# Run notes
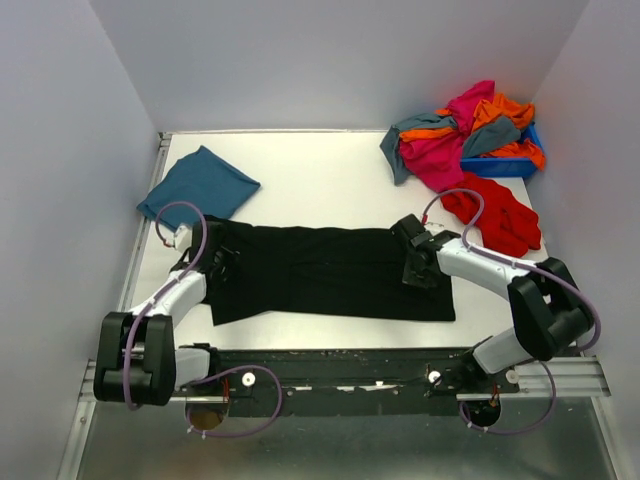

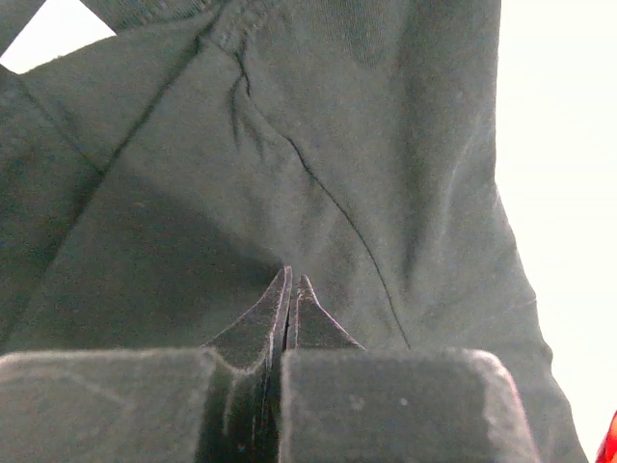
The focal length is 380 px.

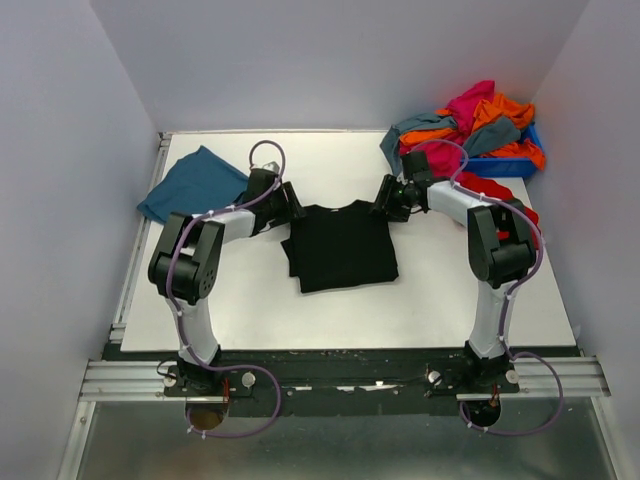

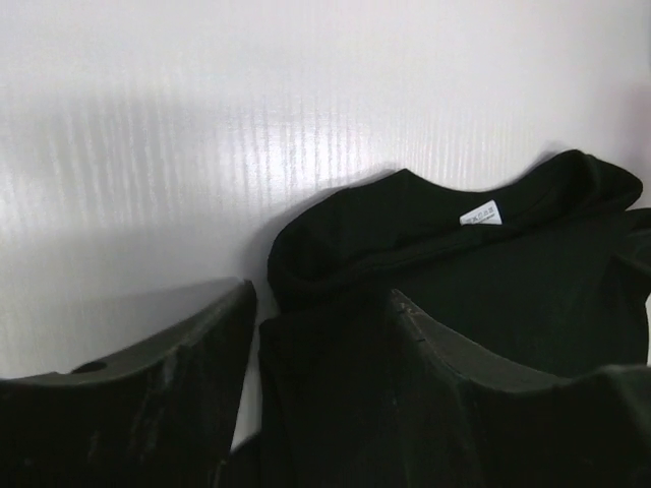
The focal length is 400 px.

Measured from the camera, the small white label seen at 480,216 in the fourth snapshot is 20.2 cm away.
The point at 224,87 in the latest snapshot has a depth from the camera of 13.7 cm.
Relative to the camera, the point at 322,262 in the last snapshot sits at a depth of 15.6 cm.
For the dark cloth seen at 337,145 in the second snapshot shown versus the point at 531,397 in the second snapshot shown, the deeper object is the point at 531,397 in the second snapshot shown.
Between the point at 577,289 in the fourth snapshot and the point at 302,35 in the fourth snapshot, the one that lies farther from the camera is the point at 577,289 in the fourth snapshot.
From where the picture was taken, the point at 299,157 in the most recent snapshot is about 15.5 cm away.
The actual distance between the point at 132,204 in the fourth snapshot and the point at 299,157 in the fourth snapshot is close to 6.2 cm.
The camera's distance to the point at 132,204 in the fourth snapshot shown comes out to 12.9 cm.
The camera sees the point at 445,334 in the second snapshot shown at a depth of 21.7 cm.
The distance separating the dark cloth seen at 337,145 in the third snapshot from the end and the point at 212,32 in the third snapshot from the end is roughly 5.8 cm.
